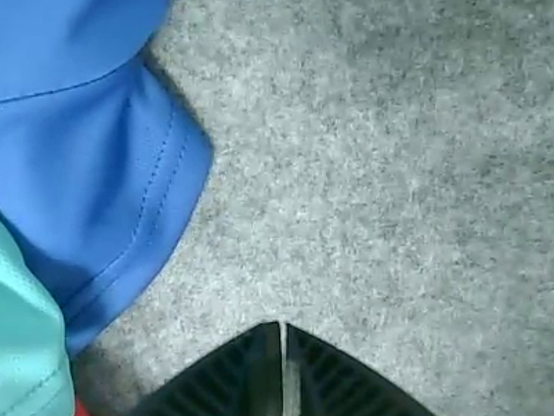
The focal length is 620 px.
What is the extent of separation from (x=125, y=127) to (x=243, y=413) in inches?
4.08

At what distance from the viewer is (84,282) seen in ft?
0.663

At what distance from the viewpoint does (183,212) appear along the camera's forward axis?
0.201m

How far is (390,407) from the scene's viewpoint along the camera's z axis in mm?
99

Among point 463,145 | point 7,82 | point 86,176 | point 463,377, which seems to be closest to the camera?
point 7,82

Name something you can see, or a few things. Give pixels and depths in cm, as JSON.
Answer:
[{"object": "blue shirt", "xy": [57, 82], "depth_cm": 15.8}]

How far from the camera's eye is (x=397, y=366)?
22.4cm

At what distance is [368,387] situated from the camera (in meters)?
0.104

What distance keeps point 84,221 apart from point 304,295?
7.7 centimetres

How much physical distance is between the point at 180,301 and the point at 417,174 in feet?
0.304

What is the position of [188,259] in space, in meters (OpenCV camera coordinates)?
(-0.030, 0.017, 0.214)

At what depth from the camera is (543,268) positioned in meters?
0.210

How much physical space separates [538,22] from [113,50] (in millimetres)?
122

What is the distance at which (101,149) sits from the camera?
0.582ft

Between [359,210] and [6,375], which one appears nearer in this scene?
[6,375]

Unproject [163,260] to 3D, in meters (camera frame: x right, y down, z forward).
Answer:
(-0.037, 0.017, 0.206)

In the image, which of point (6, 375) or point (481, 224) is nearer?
point (6, 375)

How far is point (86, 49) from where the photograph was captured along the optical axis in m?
0.157
